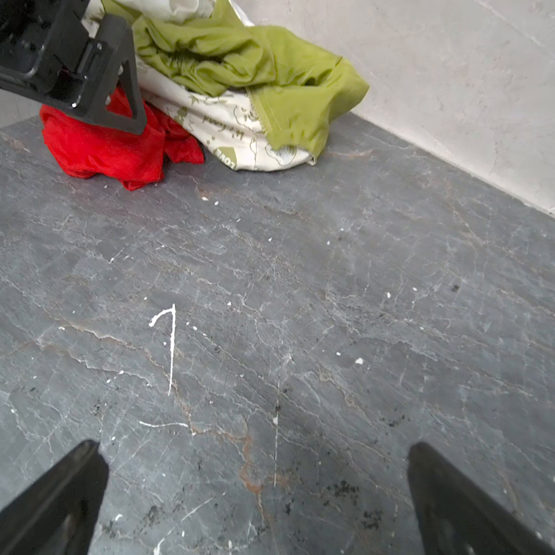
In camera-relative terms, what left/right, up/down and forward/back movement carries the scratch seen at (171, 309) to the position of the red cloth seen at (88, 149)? Left by 95 millimeters, then up by 143 millimeters, then forward by 48 millimeters
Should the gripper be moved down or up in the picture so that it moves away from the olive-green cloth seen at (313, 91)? Down
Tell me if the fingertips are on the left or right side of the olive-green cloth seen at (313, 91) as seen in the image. Left
